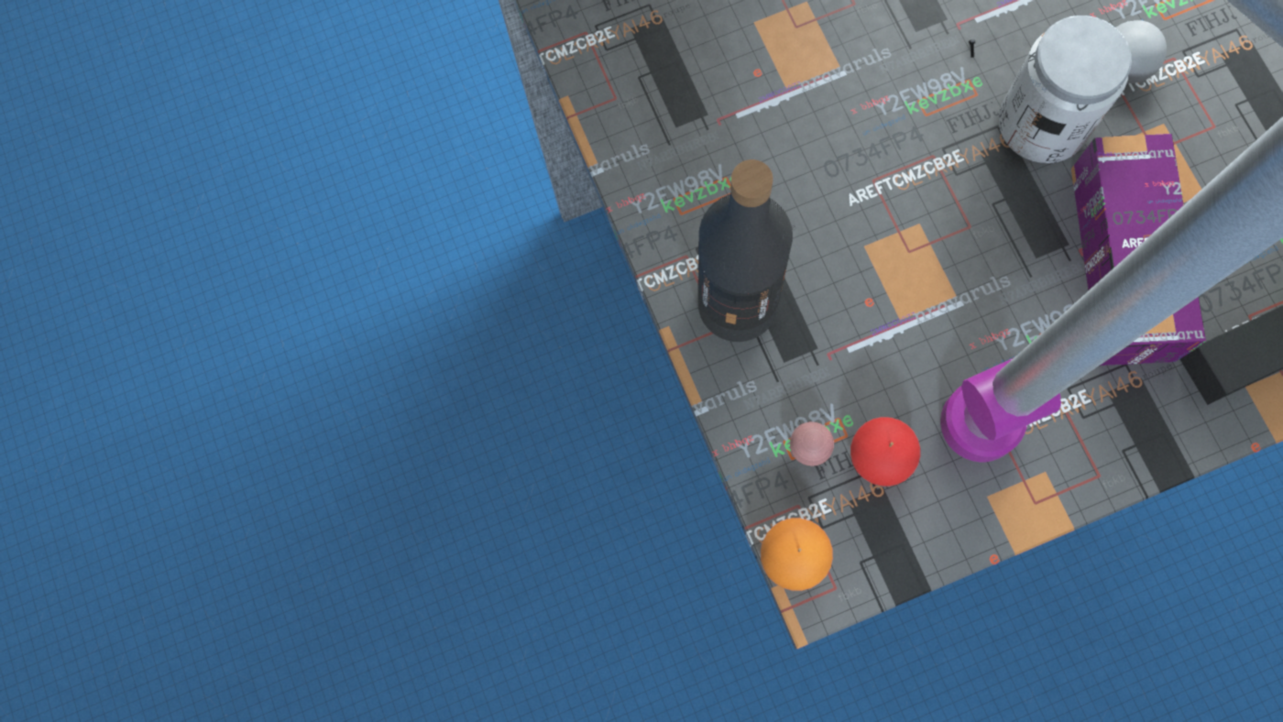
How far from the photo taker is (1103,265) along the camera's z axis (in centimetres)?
110.8

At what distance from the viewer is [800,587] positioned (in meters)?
1.06

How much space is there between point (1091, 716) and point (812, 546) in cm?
91.9

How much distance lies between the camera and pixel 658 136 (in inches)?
47.75

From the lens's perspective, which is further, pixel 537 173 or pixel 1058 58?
pixel 537 173

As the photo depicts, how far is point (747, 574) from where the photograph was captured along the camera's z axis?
1.81 metres

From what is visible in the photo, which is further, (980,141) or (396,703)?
(396,703)

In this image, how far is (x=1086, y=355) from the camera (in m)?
0.80

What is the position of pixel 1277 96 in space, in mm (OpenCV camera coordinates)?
(623, -259, 1196)

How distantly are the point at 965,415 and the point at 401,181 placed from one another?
1.18 meters

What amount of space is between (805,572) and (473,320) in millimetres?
1003

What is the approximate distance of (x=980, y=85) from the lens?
1.21m

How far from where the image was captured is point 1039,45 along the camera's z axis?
42.26 inches

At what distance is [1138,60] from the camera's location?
115.6cm

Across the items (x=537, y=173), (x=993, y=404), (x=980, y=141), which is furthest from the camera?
(x=537, y=173)

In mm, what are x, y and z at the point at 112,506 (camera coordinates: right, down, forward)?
(-815, 224, 1879)

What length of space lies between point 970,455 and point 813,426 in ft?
0.47

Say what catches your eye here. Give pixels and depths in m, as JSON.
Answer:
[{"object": "bottle", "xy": [743, 256], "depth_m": 0.954}]
